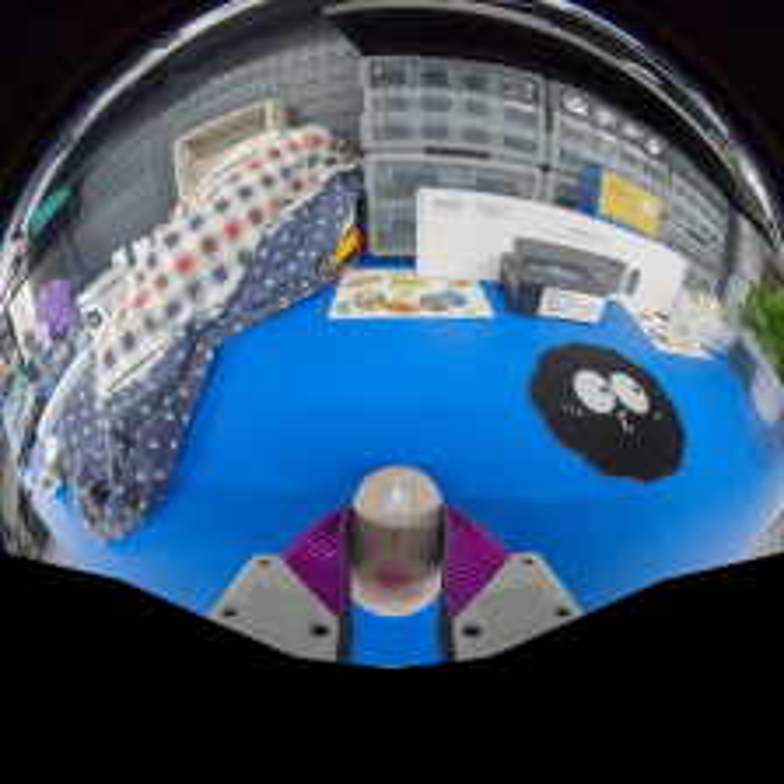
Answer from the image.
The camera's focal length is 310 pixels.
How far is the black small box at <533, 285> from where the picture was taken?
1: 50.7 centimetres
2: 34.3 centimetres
2: 34.3 centimetres
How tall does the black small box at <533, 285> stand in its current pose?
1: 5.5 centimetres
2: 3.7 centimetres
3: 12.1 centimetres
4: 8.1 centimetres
1: 5.5 centimetres
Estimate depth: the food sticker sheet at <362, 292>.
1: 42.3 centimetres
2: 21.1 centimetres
1: 42.3 centimetres
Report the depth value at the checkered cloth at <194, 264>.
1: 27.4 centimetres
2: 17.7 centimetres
1: 27.4 centimetres
